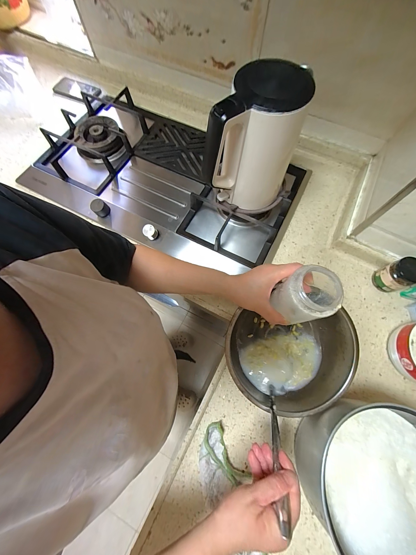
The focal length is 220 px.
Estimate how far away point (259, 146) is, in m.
0.36
